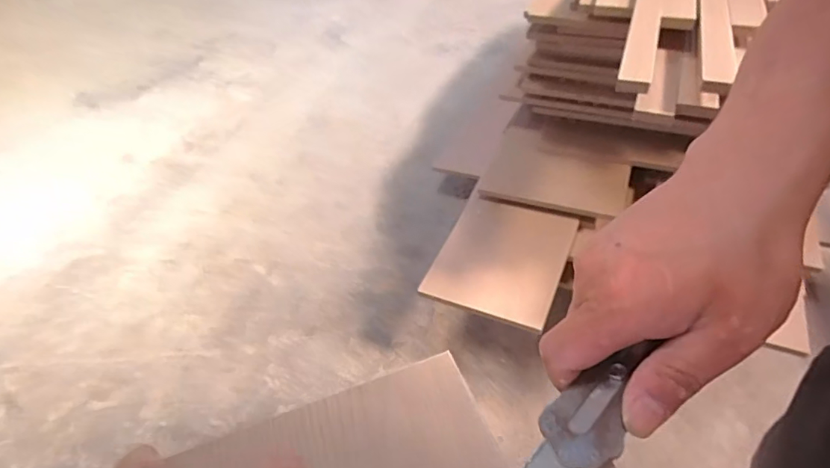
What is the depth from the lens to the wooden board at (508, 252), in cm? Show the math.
Edges: (445, 240), (561, 276)
True span across the view ≈ 28.3 cm
Span in pixels = √((561 − 445)² + (276 − 240)²) = 121 px
Focal length ≈ 500 px
Distance = focal length × true span ÷ span in pixels = 500 × 28.3 ÷ 121 = 116.9 cm
